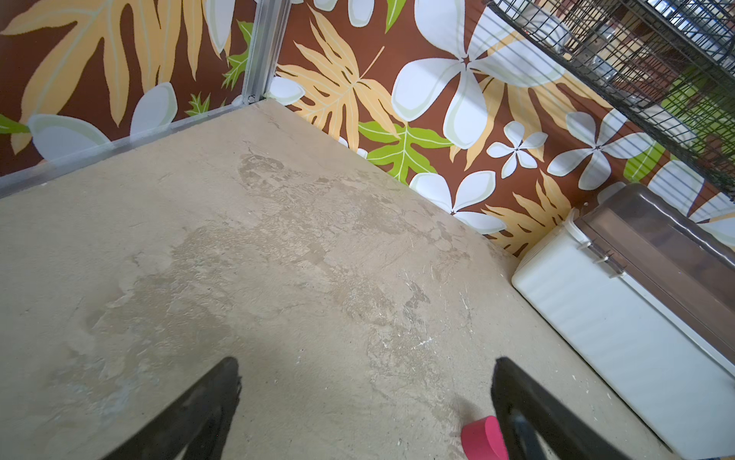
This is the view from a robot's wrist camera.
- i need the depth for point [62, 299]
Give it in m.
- 0.167 metres from the camera.
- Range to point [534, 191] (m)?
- About 0.515 metres.
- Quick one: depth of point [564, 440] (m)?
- I'd estimate 0.062 metres.
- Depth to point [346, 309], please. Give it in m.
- 0.265 metres, roughly.
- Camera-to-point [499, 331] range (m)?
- That's 0.360 metres.
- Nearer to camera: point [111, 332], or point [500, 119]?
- Point [111, 332] is nearer the lens.
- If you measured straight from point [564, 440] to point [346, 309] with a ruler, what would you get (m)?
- Around 0.216 metres, point to point.
